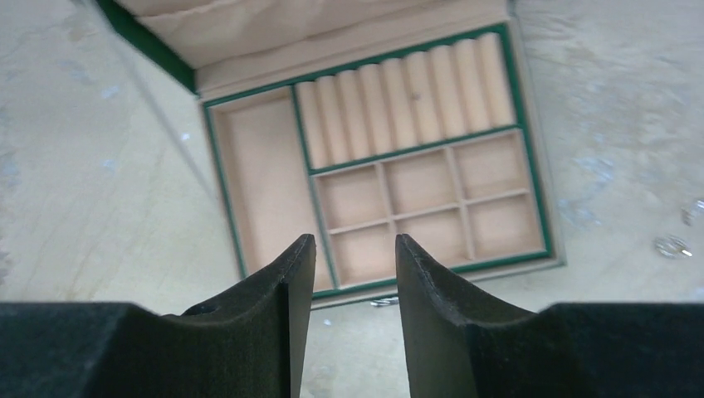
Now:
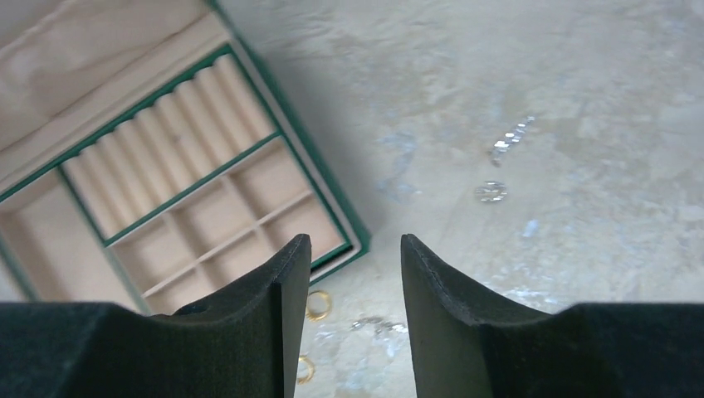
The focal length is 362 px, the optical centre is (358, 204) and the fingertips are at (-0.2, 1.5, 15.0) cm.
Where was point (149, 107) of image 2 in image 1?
[398, 58]
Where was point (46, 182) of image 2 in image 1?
[270, 96]
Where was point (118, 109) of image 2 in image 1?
[370, 50]
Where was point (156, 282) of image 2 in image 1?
[341, 224]
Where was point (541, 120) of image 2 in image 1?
out of view
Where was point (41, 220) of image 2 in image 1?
[245, 129]
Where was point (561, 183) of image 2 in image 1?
out of view
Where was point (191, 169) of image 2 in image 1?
[417, 130]
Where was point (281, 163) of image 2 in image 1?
[499, 153]
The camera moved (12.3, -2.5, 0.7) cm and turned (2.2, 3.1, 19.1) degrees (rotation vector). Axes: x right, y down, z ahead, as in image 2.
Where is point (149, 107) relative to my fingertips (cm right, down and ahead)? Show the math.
In image 1: (398, 58)
Lens distortion: small
Corrected for the turn = (398, 58) rotated by (-2.2, -3.1, -19.1) degrees = (331, 72)
Parallax in x = 331 - 149 = 182 px
Pixels from centre = 331 - 358 = -27 px
Depth = (focal length · move right - pixels from centre · move ahead) / parallax = (362 · 12.3 - (-27) · 0.7) / 182 = (4452.6 - (-18.9)) / 182 = 4471.5 / 182 = 24.6 cm
Right of the camera ≈ -14.4 cm
Down from the camera ≈ -6.7 cm
Offset = (right, down, depth) - fingertips = (-14.4, -6.7, 24.6) - (-0.2, 1.5, 15.0) = (-14.2, -8.2, 9.6) cm
Would the fingertips close on that exact spot? no
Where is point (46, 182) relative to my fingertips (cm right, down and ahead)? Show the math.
In image 1: (270, 96)
Lens distortion: small
Corrected for the turn = (270, 96) rotated by (-2.2, -3.1, -19.1) degrees = (222, 147)
Parallax in x = 222 - 46 = 176 px
Pixels from centre = 222 - 358 = -136 px
Depth = (focal length · move right - pixels from centre · move ahead) / parallax = (362 · 12.3 - (-136) · 0.7) / 176 = (4452.6 - (-95.2)) / 176 = 4547.8 / 176 = 25.8 cm
Right of the camera ≈ -22.6 cm
Down from the camera ≈ -1.6 cm
Offset = (right, down, depth) - fingertips = (-22.6, -1.6, 25.8) - (-0.2, 1.5, 15.0) = (-22.4, -3.1, 10.8) cm
Would the fingertips close on that exact spot? no
